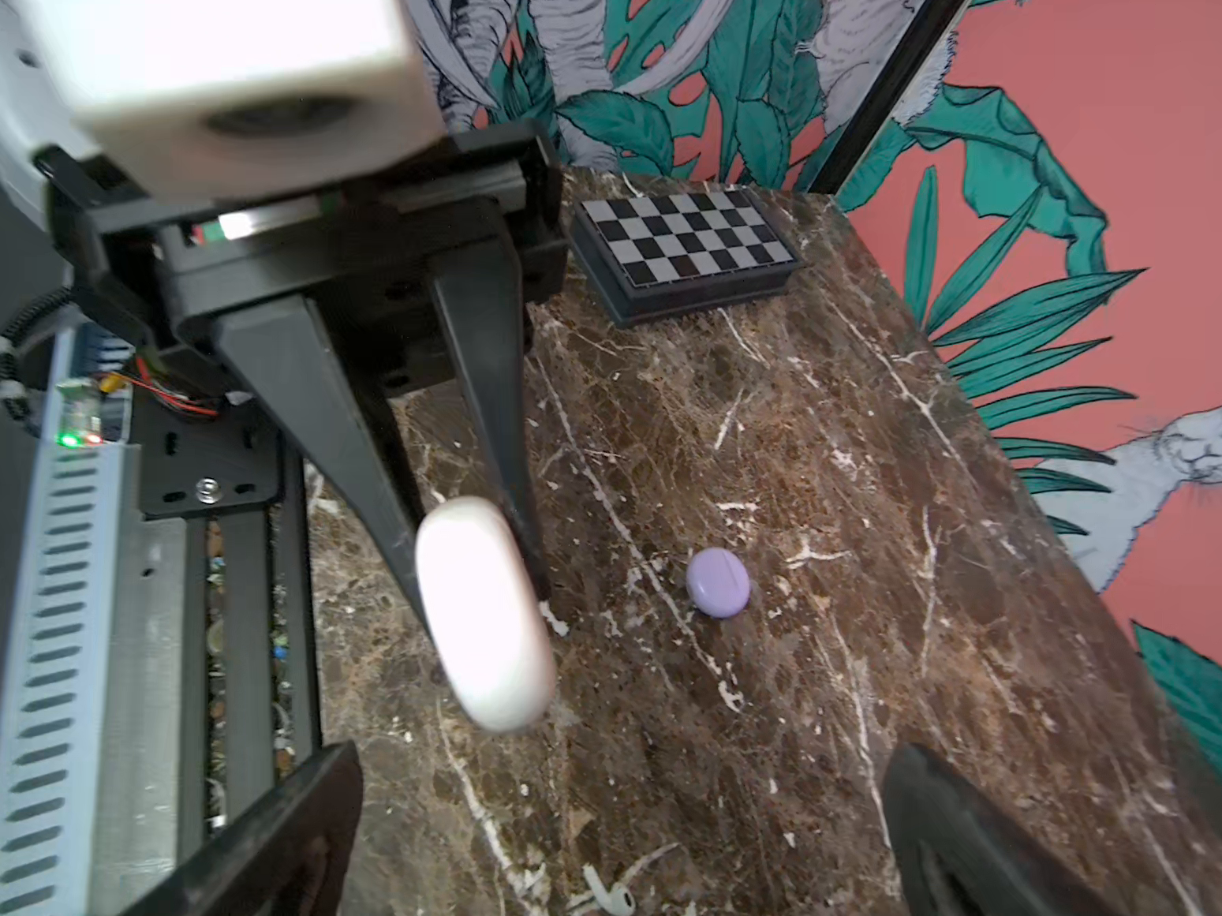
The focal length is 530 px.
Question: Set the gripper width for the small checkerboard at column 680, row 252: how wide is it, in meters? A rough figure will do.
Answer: Looks like 0.13 meters.

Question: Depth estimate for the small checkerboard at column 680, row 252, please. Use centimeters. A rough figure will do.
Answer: Estimated at 54 centimeters.

